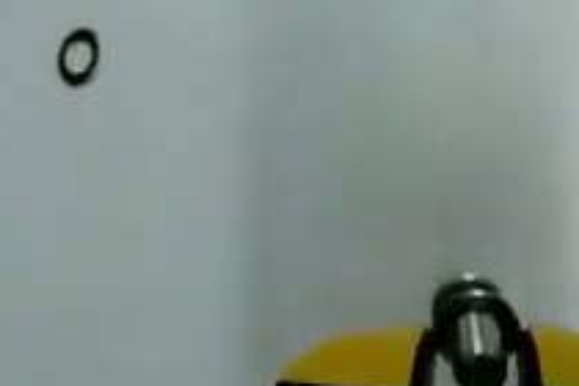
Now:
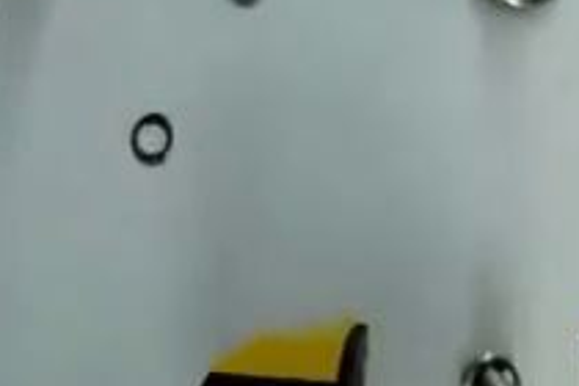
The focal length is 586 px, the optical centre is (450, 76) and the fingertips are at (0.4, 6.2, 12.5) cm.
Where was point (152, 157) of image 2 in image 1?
[78, 77]
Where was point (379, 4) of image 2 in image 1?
out of view
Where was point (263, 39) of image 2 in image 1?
out of view
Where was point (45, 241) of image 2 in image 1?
out of view
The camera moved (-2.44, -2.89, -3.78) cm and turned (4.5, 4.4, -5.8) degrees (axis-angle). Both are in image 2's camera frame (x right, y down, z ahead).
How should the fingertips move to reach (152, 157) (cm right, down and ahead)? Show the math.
In image 1: (78, 77)
Lens distortion: too large to triangulate
Depth ≈ 19.1 cm
Right of the camera ≈ -10.8 cm
Down from the camera ≈ 2.9 cm
Offset = (right, down, depth) - fingertips = (-10.8, 2.9, 19.1) - (0.4, 6.2, 12.5) = (-11.2, -3.3, 6.6) cm
Would the fingertips close on that exact spot? no
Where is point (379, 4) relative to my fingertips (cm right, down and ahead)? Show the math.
In image 1: out of view, so can't triangulate
Depth ≈ 21.6 cm
Right of the camera = (x - centre x) * depth / focal length = (379 - 450) * 21.6 / 586 = -2.6 cm
Down from the camera = (y - centre y) * depth / focal length = (4 - 76) * 21.6 / 586 = -2.7 cm
Offset = (right, down, depth) - fingertips = (-2.6, -2.7, 21.6) - (0.4, 6.2, 12.5) = (-3.0, -8.9, 9.1) cm
Would the fingertips close on that exact spot? no
